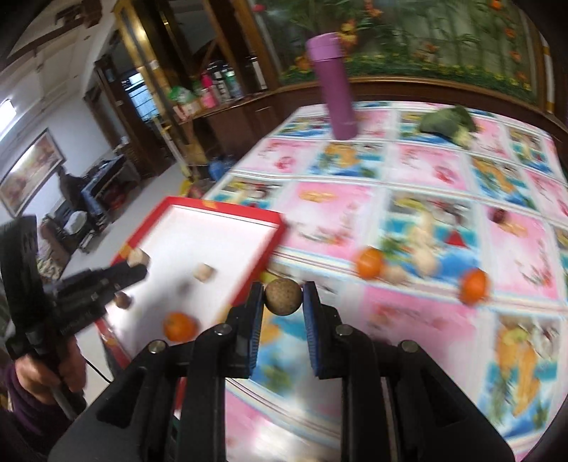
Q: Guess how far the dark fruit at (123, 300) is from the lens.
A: Around 246mm.
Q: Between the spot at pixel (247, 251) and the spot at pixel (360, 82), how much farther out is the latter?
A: Roughly 670mm farther from the camera.
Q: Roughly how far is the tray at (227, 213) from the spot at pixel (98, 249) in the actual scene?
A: Around 3182mm, point to point.
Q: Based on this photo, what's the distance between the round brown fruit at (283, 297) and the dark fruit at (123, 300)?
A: The distance is about 273mm.
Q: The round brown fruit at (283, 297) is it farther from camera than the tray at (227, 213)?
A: no
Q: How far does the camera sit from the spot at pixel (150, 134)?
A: About 2943mm.
